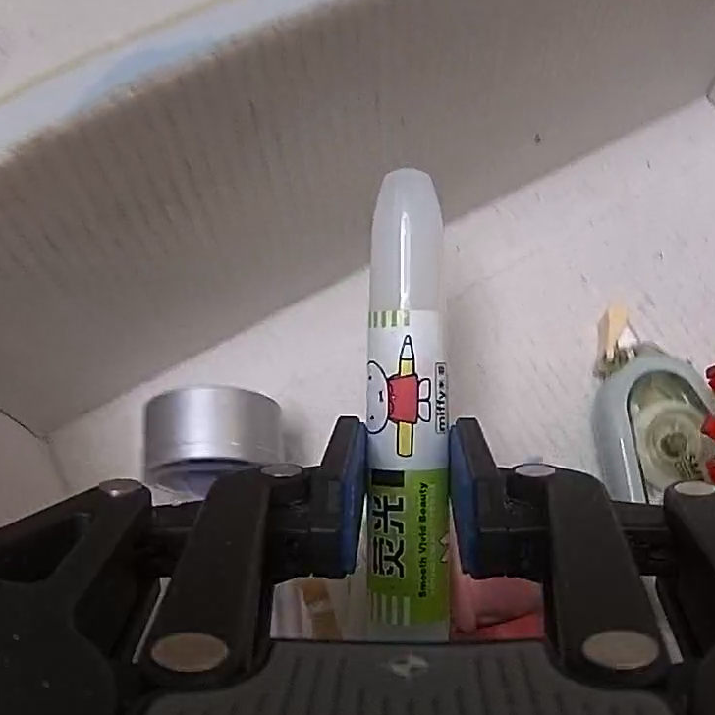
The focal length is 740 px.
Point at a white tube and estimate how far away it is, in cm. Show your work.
Pixel: (405, 392)
Edges: (366, 405), (446, 404)
Size in the image = √((446 - 366)² + (405 - 404)²) = 80 px
Real size ≈ 1.6 cm
Depth = focal length · real size / size in the image = 740 · 1.6 / 80 = 14.8 cm
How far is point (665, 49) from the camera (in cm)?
23.2
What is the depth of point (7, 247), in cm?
13.8
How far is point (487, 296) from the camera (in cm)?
23.8
